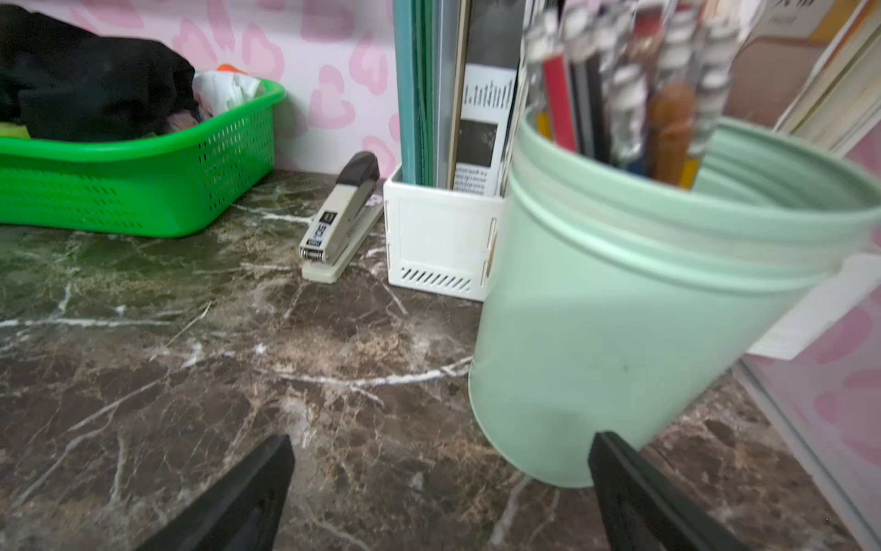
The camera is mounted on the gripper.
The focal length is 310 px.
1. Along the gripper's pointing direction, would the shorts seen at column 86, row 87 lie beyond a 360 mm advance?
nope
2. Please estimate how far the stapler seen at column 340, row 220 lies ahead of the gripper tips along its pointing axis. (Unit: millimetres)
about 208 mm
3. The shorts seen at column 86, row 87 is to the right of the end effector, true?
nope
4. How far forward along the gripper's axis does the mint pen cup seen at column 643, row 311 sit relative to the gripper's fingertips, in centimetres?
about 1.8 cm
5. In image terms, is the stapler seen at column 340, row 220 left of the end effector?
yep
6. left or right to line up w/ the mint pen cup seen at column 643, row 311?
right
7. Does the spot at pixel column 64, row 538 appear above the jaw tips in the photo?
nope
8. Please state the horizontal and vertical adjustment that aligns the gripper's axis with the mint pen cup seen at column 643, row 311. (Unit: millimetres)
right 62 mm, up 37 mm
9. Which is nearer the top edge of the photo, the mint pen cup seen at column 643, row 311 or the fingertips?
the mint pen cup seen at column 643, row 311
